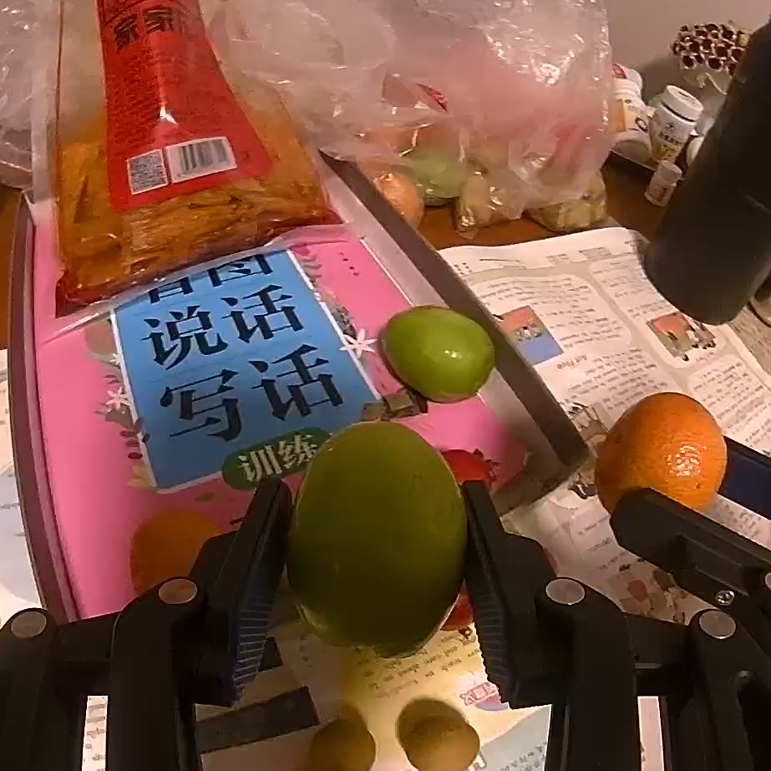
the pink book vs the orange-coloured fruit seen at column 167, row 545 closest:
the orange-coloured fruit
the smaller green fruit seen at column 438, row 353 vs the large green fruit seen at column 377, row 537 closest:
the large green fruit
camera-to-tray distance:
24cm
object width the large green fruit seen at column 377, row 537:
4cm
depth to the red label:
24cm
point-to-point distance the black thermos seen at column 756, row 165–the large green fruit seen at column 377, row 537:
35cm
